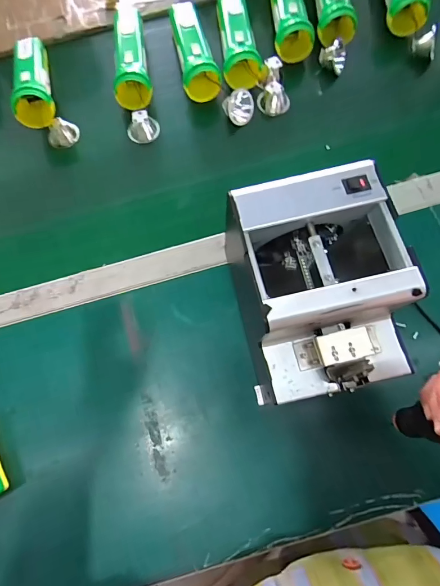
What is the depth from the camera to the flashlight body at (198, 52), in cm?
51.3
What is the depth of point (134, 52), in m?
0.486
